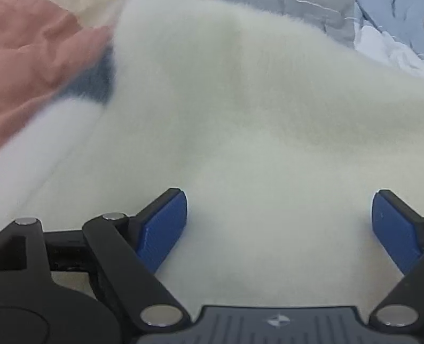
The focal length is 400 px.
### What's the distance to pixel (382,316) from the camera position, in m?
About 0.062 m

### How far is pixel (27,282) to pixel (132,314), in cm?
About 2.3 cm

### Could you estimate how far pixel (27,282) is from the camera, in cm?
About 7.3 cm

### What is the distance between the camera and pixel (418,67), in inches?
About 14.7 in

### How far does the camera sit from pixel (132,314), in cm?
About 6.9 cm

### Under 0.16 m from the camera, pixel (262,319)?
Yep

